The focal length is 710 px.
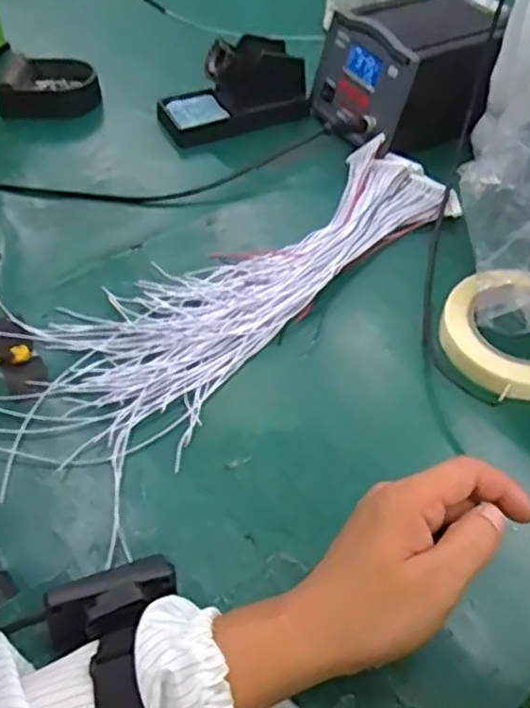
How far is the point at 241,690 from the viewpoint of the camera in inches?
12.83

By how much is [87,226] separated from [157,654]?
0.41m

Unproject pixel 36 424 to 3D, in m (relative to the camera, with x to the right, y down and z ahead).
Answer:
(-0.157, 0.049, 0.487)

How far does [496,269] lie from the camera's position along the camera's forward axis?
0.58 meters

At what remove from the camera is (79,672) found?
34.0 centimetres

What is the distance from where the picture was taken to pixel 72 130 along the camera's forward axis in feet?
2.51

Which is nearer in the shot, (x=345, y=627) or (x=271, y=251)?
(x=345, y=627)

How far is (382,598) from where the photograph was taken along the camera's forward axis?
1.084ft

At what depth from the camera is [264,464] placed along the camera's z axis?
48.0 centimetres

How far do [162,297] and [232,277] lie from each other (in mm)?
59

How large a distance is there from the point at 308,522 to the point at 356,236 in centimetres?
26.3

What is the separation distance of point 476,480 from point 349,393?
17.7 cm

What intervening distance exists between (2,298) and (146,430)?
179mm

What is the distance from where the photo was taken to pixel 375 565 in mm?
338

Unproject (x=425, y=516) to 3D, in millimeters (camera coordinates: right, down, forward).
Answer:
(79, 80, 347)

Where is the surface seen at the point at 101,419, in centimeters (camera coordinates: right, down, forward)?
(-11.4, 4.6, 49.2)

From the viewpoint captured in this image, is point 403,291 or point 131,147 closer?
point 403,291

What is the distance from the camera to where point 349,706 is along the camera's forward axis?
15.06 inches

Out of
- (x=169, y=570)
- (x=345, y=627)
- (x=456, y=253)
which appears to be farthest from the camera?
(x=456, y=253)

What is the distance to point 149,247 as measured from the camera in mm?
613

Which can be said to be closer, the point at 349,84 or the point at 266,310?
the point at 266,310

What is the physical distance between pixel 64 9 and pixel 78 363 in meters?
0.66

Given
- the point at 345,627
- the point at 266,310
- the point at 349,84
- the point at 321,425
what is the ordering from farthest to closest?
the point at 349,84
the point at 266,310
the point at 321,425
the point at 345,627
